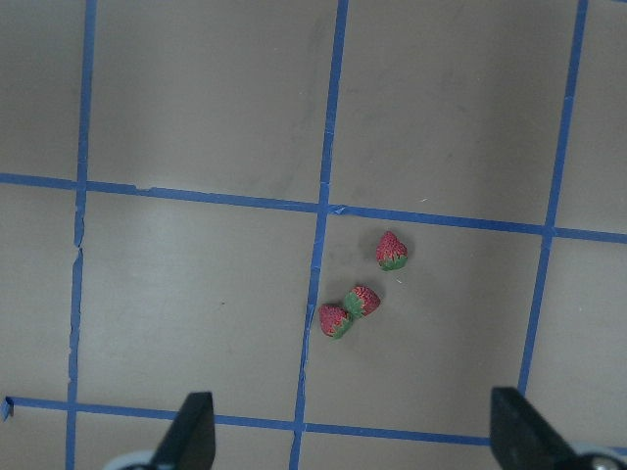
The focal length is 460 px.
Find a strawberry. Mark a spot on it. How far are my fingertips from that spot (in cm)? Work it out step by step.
Where the fingertips would meet: pixel (349, 400), depth ~ 16.0 cm
Strawberry: pixel (390, 250), depth ~ 44.5 cm
Forward = object depth - fingertip depth = 44.5 - 16.0 = 28.5 cm
Right of the fingertips ~ 6.1 cm
Down from the fingertips ~ -4.4 cm
Total distance = sqrt(forward**2 + right**2 + down**2) = sqrt(28.5**2 + 6.1**2 + (-4.4)**2) = 29.5 cm
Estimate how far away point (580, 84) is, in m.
0.45
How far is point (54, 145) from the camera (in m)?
0.45
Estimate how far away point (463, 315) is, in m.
0.48
